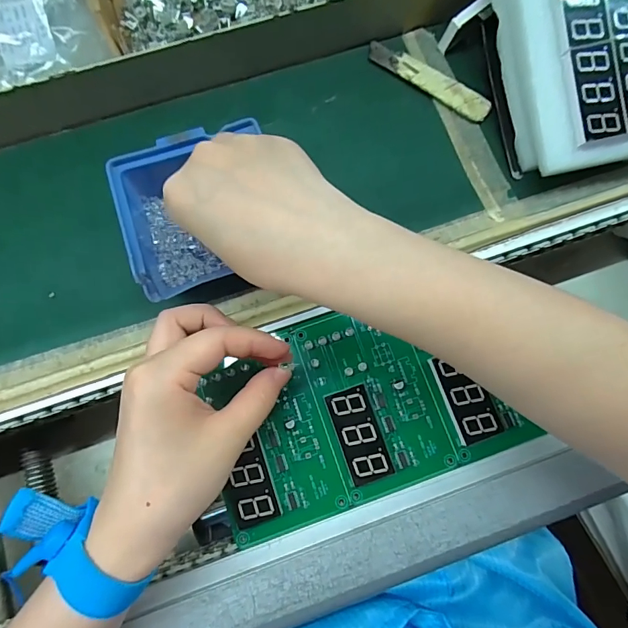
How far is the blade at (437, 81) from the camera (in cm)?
32.5
